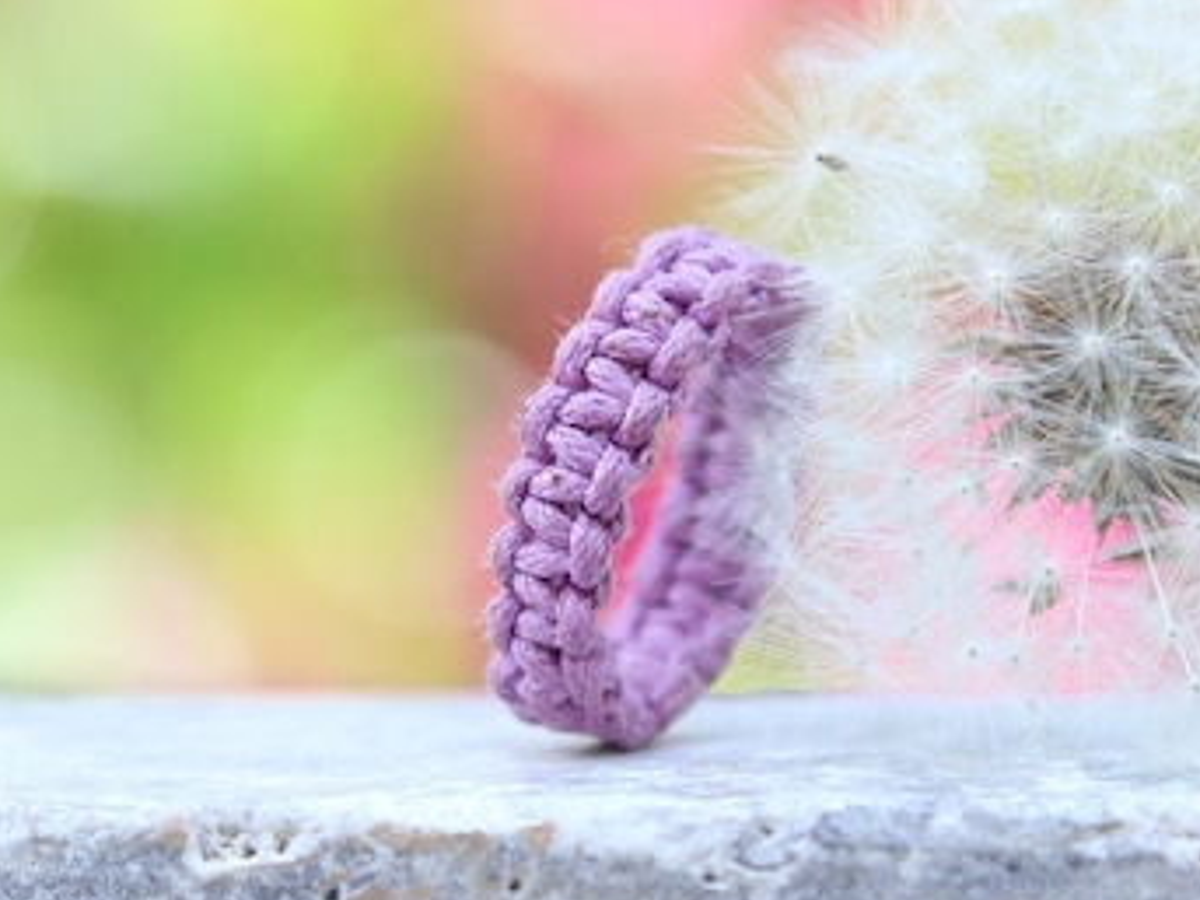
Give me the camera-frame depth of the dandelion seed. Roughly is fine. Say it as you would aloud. eighteen centimetres
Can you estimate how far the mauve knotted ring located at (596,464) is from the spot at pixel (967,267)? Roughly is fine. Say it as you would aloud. two centimetres
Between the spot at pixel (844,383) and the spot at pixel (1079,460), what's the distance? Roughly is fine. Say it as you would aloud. one centimetre
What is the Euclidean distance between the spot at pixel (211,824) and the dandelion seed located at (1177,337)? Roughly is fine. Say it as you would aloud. five centimetres
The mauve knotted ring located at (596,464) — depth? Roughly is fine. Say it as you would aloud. eighteen centimetres
